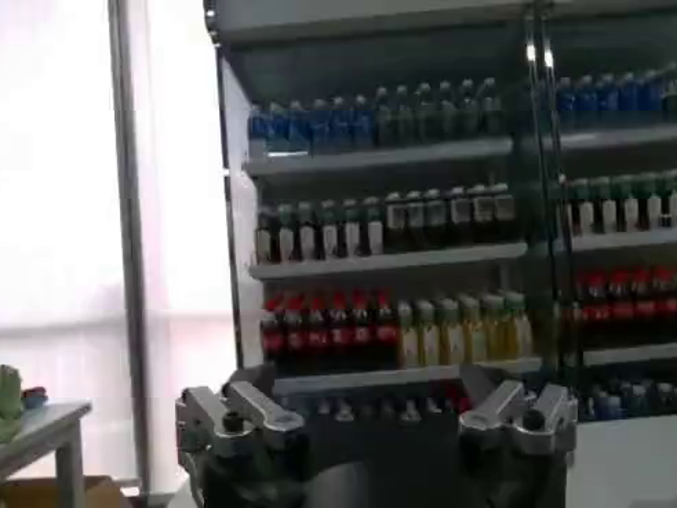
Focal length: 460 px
Operator: depth of the surface at (326, 84)
(A) 170 centimeters (B) 50 centimeters (C) 92 centimeters
Robot: (A)
Operator: Distance of the surface at (519, 311) from the lens?
(A) 143 centimeters (B) 262 centimeters
Robot: (A)
Operator: Which is closest to the camera between the surface at (269, 189) and the surface at (144, 36)?
(A) the surface at (269, 189) (B) the surface at (144, 36)
Robot: (A)
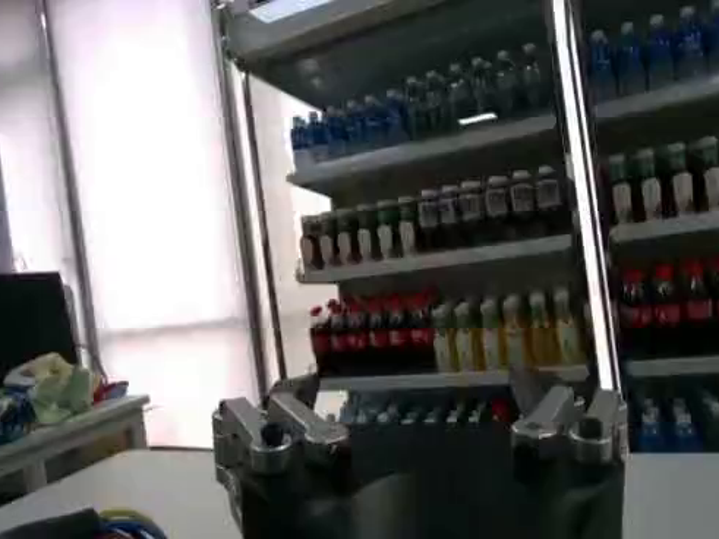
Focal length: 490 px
Operator: depth of the surface at (276, 274)
(A) 244 centimeters (B) 405 centimeters (C) 147 centimeters
Robot: (A)
Operator: Distance of the surface at (194, 100) from the lens?
(A) 267 centimeters (B) 963 centimeters (C) 507 centimeters
Robot: (A)
Operator: Which is closest to the camera between the surface at (352, 91) and the surface at (680, 54)?
(A) the surface at (352, 91) (B) the surface at (680, 54)
Robot: (B)
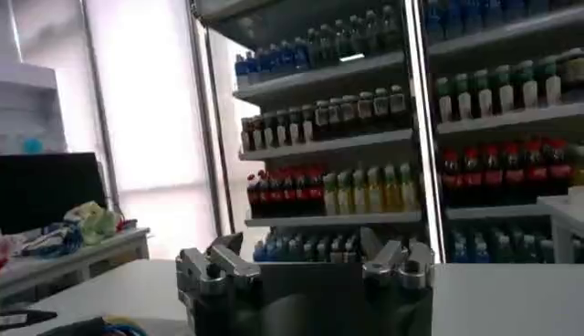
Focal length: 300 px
Operator: depth of the surface at (157, 47)
(A) 262 centimeters (B) 374 centimeters
Robot: (A)
Operator: Distance of the surface at (291, 43) from the lens?
(A) 463 centimeters (B) 323 centimeters (C) 225 centimeters (D) 157 centimeters
Robot: (D)
Operator: Which is closest to the camera between the surface at (140, 16) and the surface at (517, 218)?
(A) the surface at (517, 218) (B) the surface at (140, 16)
Robot: (A)
